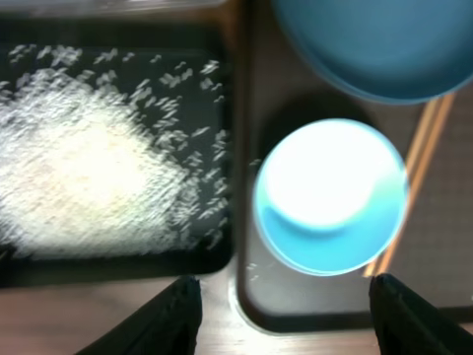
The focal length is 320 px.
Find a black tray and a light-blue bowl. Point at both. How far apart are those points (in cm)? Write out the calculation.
Black tray: pixel (461, 257), depth ≈ 32.4 cm
Light-blue bowl: pixel (330, 193), depth ≈ 29.2 cm
Difference across the image ≈ 15.4 cm
Depth difference = 32.4 − 29.2 = 3.2 cm
Straight-line distance = √(difference across the image² + depth difference²) = √(15.4² + 3.2²) = 15.7 cm
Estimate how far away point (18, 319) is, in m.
0.27
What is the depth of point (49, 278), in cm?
24.3
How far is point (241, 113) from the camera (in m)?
0.27
